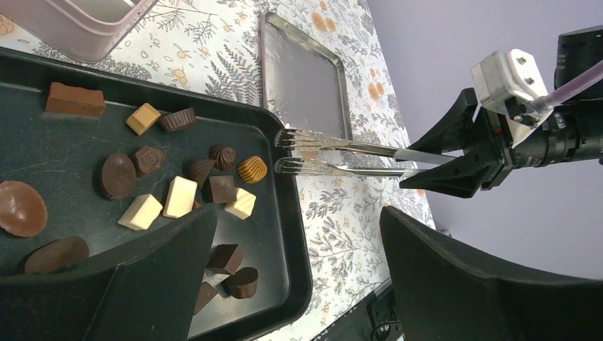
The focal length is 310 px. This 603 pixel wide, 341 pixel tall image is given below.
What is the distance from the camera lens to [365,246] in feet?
1.596

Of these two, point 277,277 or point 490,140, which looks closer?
point 490,140

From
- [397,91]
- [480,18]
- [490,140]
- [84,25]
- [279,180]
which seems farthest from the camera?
[397,91]

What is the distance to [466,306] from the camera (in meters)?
0.073

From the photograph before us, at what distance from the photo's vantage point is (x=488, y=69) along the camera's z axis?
23.6 cm

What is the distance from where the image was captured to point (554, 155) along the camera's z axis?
11.18 inches

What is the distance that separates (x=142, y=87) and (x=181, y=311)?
8.78 inches

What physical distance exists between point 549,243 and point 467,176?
46.8 centimetres

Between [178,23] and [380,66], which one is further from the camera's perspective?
[380,66]

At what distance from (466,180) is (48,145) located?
0.380 metres

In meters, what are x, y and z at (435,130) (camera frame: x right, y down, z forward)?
(0.146, -0.048, 0.336)

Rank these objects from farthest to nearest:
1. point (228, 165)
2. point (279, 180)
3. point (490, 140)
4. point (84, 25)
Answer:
point (279, 180)
point (228, 165)
point (490, 140)
point (84, 25)

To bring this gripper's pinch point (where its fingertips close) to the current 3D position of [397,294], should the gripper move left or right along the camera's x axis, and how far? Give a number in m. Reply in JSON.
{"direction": "right", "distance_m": 0.041}

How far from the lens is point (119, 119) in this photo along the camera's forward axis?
265 mm

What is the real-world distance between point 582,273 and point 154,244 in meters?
0.797

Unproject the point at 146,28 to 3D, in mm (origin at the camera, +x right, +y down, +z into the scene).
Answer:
(-159, -147, 307)

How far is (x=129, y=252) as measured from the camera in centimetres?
8.7

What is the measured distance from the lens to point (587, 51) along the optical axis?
0.254m

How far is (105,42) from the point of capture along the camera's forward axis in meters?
0.241

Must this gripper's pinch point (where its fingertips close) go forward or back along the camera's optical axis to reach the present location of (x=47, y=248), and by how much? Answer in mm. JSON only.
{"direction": "forward", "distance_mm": 48}

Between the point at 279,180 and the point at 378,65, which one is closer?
the point at 279,180

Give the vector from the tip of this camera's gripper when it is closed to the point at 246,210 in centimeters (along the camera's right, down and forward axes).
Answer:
(-5.7, 2.0, 17.2)

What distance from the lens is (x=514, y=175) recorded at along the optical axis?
25.56 inches

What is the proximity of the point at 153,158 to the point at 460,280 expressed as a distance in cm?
25.6

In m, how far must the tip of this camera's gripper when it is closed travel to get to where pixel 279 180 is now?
0.228

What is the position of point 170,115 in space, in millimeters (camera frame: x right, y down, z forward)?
(-122, -54, 279)

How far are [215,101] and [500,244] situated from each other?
0.688m
